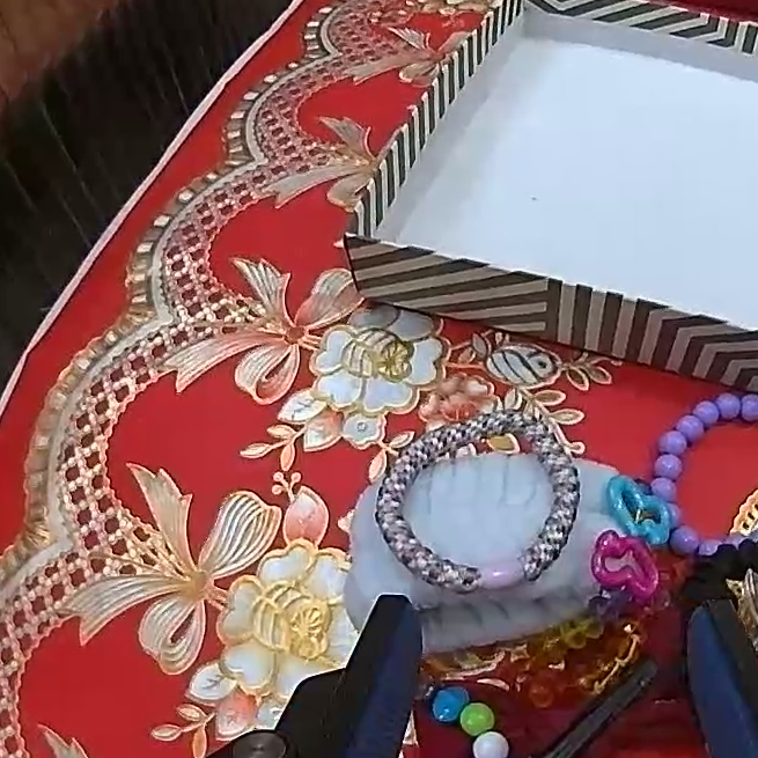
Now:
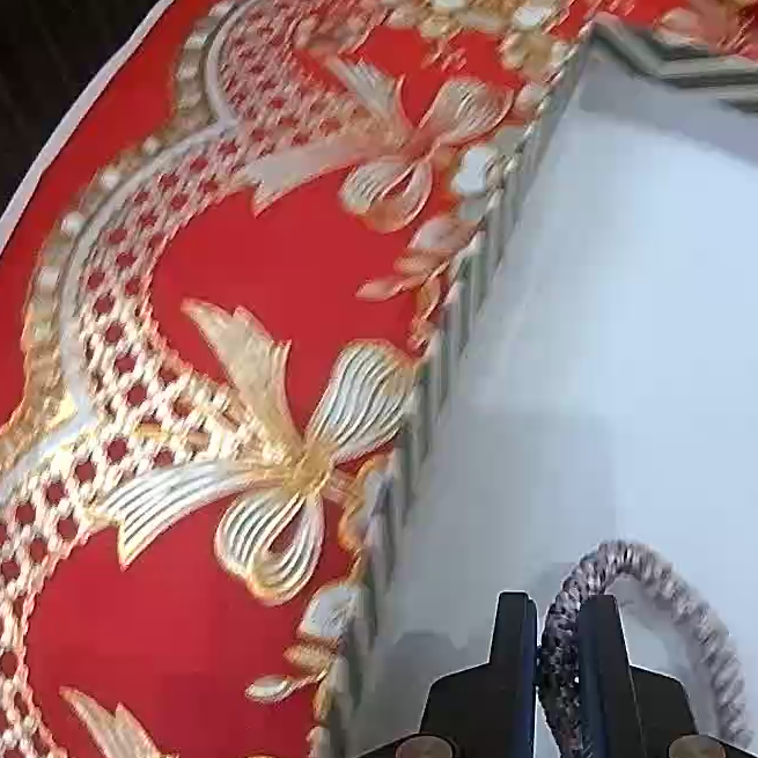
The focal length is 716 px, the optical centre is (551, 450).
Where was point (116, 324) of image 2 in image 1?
[278, 128]
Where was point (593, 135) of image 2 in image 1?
[525, 49]
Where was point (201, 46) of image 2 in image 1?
[316, 26]
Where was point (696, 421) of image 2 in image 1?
[575, 141]
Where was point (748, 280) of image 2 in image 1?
[612, 93]
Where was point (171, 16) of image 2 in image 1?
[295, 15]
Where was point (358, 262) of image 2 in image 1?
[406, 98]
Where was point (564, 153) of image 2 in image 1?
[512, 51]
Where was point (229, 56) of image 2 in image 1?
[333, 29]
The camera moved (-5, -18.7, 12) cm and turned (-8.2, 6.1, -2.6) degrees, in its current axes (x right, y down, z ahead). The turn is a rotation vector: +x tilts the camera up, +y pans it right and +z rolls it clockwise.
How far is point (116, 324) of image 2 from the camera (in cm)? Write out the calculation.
In image 1: (278, 128)
Lens distortion: too large to triangulate
Depth by eye ≈ 16.6 cm
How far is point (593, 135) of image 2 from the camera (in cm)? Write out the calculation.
In image 1: (525, 49)
Lens distortion: too large to triangulate
Depth by eye ≈ 20.4 cm
